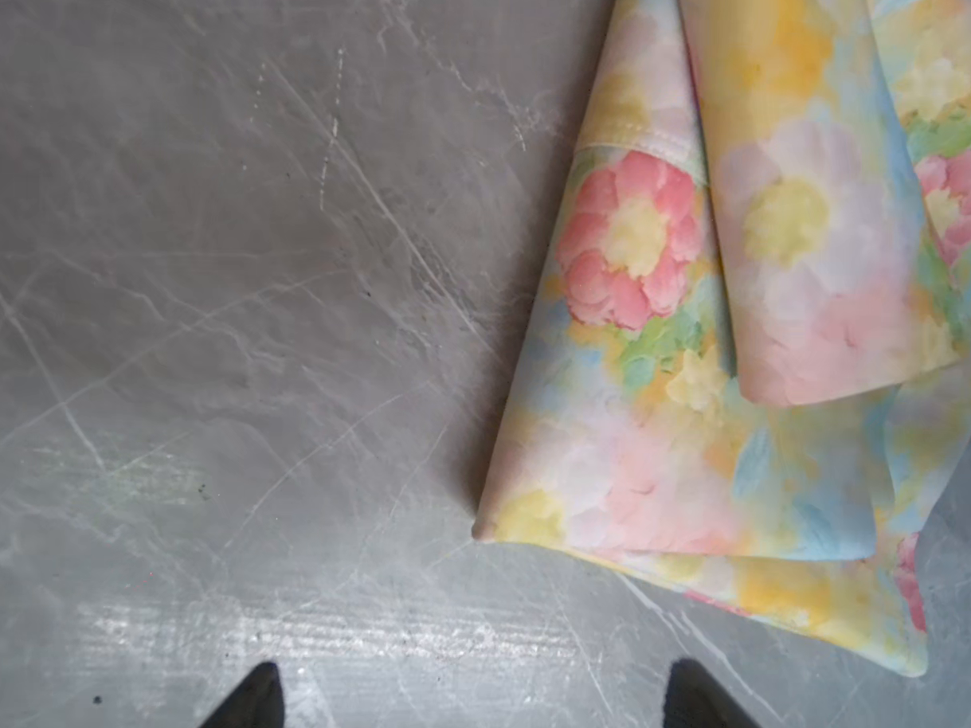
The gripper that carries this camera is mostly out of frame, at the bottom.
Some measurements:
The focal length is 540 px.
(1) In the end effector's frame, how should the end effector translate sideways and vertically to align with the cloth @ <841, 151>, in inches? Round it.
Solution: right by 4 in and up by 3 in
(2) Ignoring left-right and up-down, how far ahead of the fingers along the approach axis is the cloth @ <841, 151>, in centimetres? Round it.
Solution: ~9 cm
